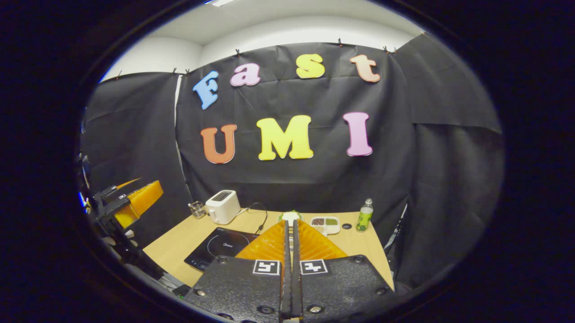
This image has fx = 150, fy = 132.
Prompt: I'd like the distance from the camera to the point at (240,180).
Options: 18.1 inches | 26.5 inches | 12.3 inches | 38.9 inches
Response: 38.9 inches

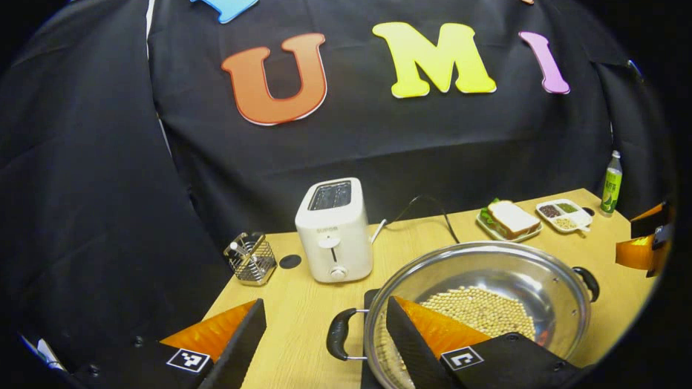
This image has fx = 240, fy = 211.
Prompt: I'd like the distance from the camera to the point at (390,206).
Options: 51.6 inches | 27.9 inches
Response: 27.9 inches

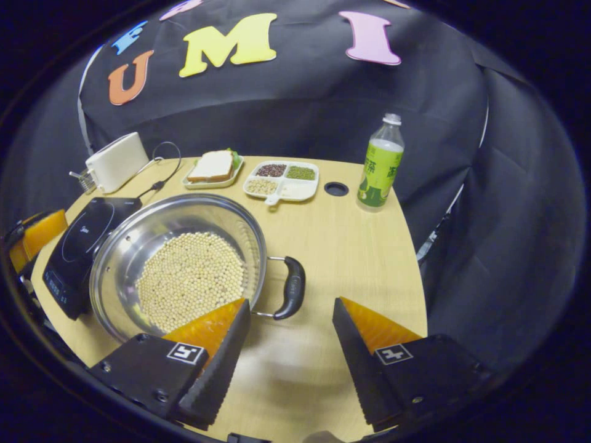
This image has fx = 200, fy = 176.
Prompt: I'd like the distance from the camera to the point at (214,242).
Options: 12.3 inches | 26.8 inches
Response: 12.3 inches

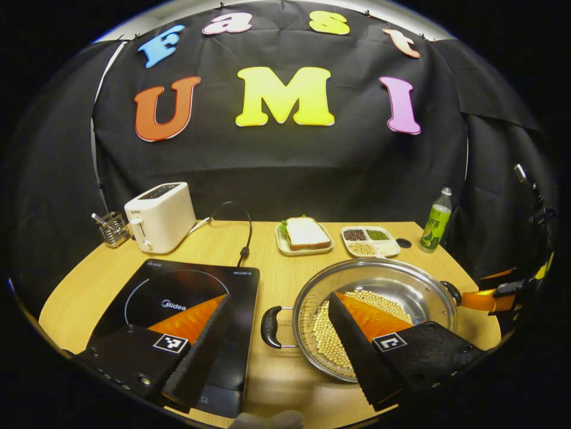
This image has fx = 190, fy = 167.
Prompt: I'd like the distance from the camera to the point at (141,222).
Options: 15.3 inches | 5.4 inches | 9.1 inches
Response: 15.3 inches

